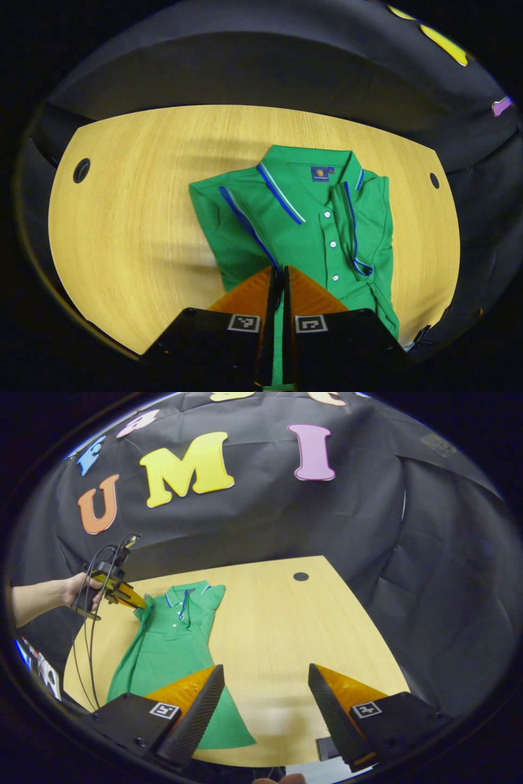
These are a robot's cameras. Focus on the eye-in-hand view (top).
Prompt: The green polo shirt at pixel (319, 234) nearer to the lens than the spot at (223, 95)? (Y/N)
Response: Y

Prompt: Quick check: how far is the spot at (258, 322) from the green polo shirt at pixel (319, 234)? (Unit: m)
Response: 0.168 meters

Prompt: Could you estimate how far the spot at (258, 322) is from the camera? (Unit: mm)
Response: 60 millimeters

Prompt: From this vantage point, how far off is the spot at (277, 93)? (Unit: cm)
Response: 24.7 centimeters

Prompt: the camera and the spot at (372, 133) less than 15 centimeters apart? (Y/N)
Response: N

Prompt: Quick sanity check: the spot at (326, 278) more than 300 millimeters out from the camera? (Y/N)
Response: N

